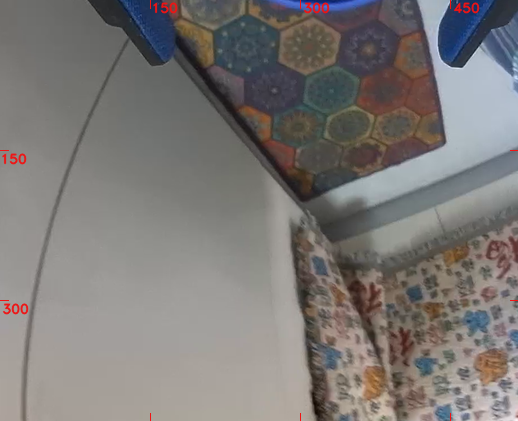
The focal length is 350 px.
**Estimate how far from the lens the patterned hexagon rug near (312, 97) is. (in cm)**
Its depth is about 72.2 cm.

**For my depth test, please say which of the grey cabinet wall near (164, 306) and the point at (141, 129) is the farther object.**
The point at (141, 129) is more distant.

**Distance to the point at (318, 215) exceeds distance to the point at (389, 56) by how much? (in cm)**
Roughly 48.4 cm.

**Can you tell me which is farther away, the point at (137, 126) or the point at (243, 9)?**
The point at (243, 9) is further away.

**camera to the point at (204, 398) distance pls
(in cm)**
It's 34.4 cm away.

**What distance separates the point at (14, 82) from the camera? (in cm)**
The depth is 23.6 cm.

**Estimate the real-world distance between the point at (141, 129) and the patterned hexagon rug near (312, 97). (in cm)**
My estimate is 43.7 cm.

